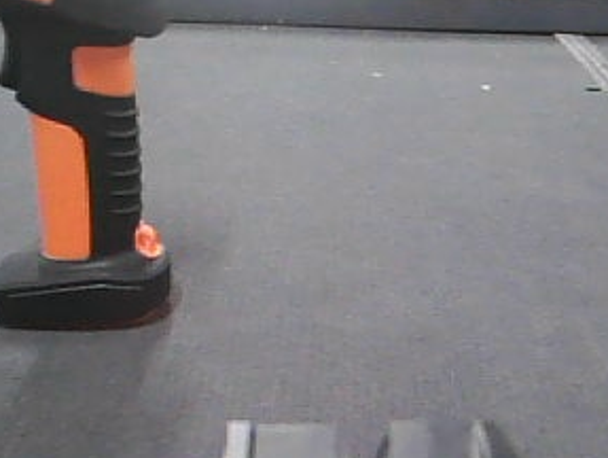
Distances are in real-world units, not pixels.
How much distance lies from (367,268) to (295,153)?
180 millimetres

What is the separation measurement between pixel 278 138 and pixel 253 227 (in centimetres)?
15.7

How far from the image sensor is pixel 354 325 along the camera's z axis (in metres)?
0.47

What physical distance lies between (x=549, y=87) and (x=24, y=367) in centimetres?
54.5

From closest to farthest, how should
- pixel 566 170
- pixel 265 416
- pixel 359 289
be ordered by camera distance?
1. pixel 265 416
2. pixel 359 289
3. pixel 566 170

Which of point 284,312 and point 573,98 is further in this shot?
point 573,98

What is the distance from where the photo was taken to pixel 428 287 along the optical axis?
509 millimetres

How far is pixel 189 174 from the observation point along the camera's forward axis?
655 mm

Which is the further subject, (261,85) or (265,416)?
(261,85)

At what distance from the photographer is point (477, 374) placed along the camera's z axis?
0.43 metres

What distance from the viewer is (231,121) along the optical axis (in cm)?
75.7

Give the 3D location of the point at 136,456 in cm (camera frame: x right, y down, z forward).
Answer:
(-5.9, 8.1, 38.0)

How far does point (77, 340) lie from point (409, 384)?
145 mm

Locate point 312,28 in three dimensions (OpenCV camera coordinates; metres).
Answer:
(0.009, -0.198, 1.037)

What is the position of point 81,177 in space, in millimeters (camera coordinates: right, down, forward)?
(-93, -22, 447)

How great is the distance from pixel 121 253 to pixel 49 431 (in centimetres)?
9.6

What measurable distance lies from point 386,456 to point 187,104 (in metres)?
0.70

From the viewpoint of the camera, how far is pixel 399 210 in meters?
0.60

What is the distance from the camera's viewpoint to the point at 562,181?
64.7 centimetres

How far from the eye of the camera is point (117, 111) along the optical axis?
441mm

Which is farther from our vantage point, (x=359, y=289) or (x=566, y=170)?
(x=566, y=170)

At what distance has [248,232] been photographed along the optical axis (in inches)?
22.53

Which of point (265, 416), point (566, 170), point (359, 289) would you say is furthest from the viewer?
point (566, 170)
